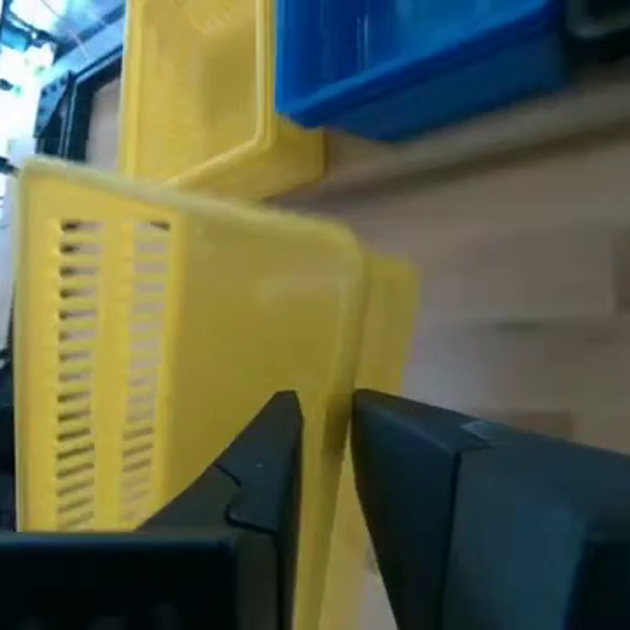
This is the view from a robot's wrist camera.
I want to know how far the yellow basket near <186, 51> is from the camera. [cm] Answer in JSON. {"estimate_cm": 42.2}
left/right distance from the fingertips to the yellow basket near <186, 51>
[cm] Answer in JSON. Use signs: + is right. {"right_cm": -7.7}
